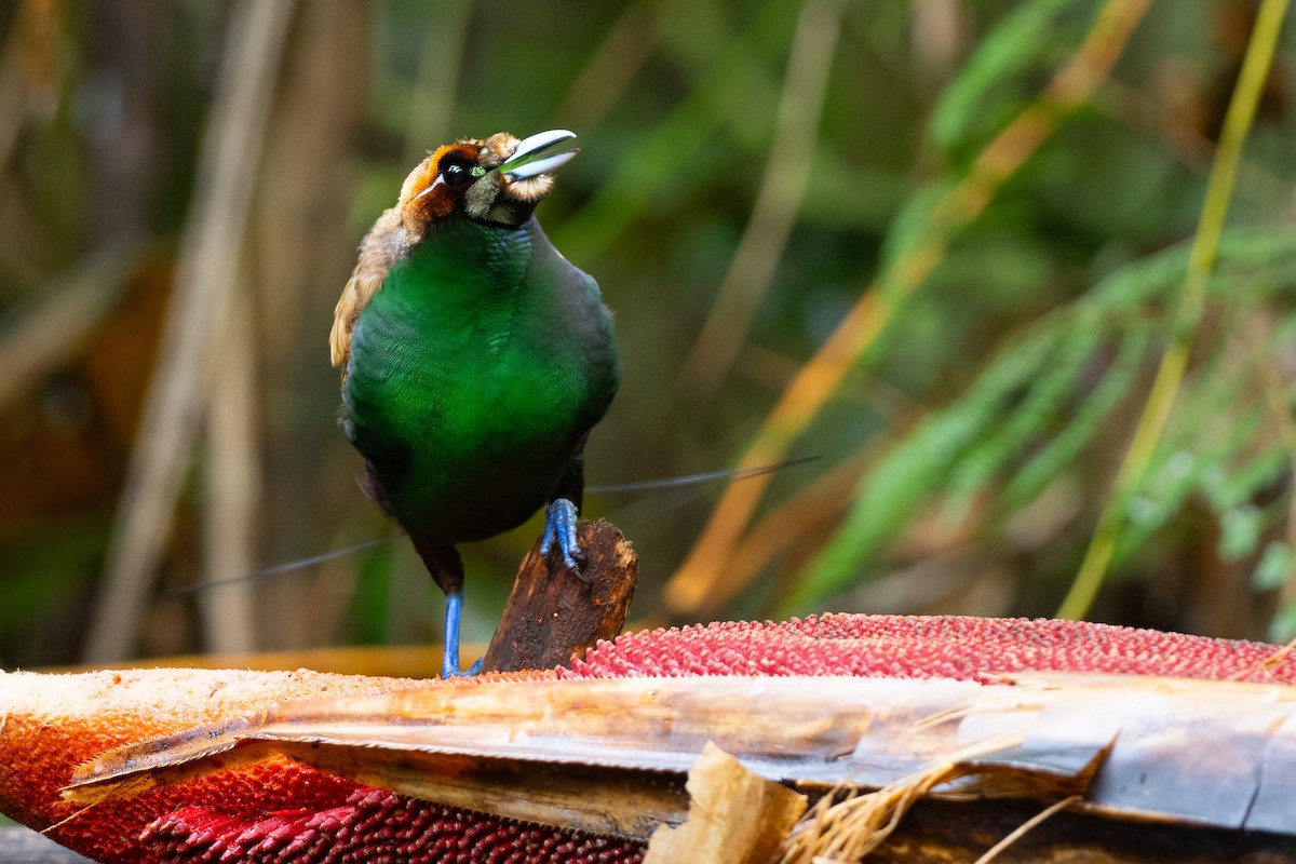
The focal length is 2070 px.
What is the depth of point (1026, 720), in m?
0.394
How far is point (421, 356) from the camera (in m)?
0.573
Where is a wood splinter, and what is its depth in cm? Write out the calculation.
Position in the image: (565, 604)
Edge pixels: (486, 671), (629, 544)
Span in pixels = sqrt((629 - 486)**2 + (671 - 544)**2) = 191 px
Real span ~ 4.9 cm
Distance from the camera = focal length * real span / span in pixels = 2070 * 4.9 / 191 = 53.1 cm
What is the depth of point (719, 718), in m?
0.414
